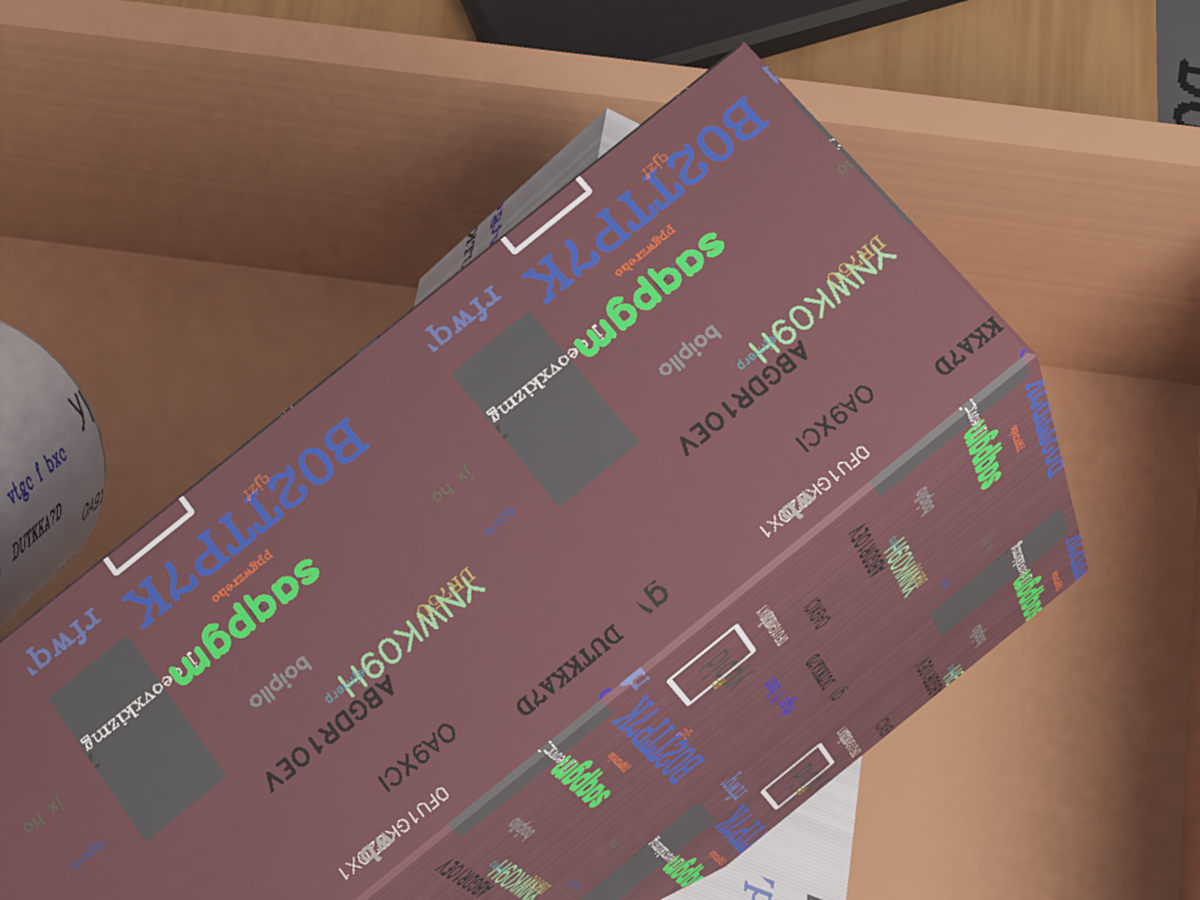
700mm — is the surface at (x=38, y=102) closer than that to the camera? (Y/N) Y
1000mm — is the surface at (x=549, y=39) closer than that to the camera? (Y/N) Y
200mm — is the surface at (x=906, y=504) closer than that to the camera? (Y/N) N
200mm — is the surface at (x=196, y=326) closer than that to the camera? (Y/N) N
